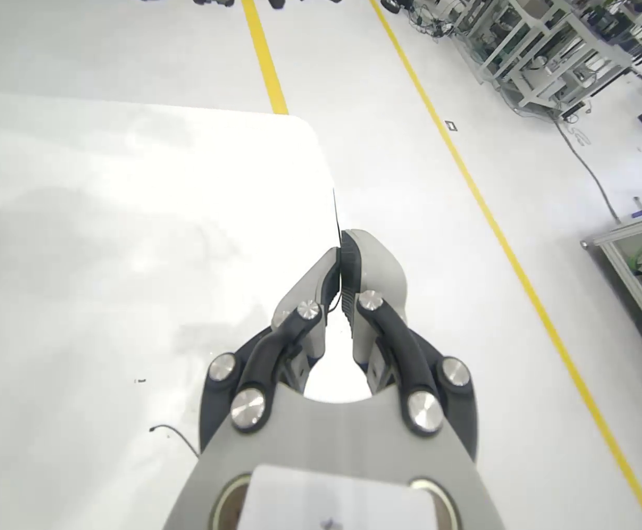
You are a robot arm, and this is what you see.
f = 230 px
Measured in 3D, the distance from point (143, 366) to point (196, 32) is 206 centimeters.
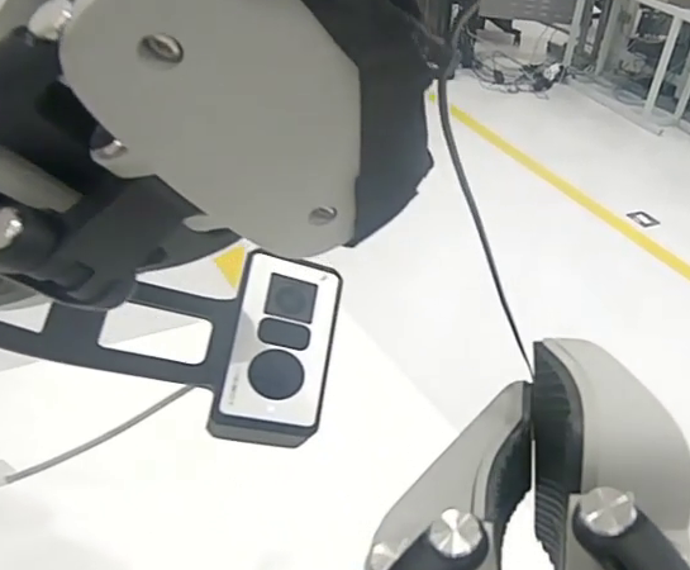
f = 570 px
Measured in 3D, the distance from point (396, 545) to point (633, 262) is 227 centimeters.
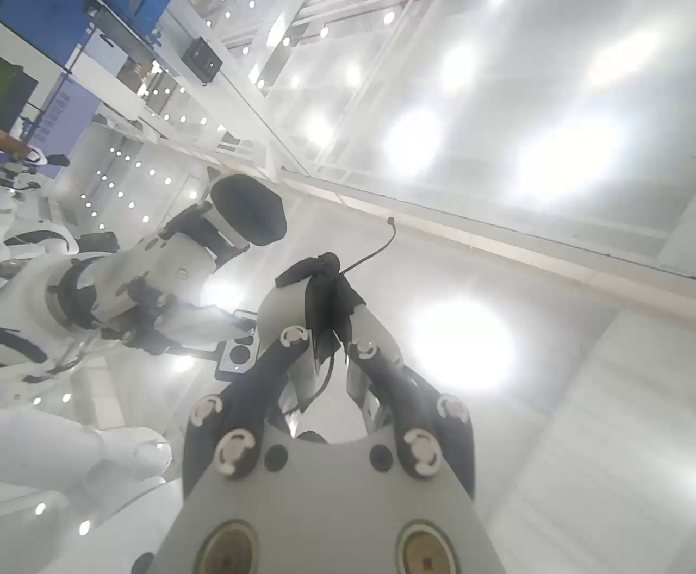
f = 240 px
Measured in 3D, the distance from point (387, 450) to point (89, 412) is 775 centimeters.
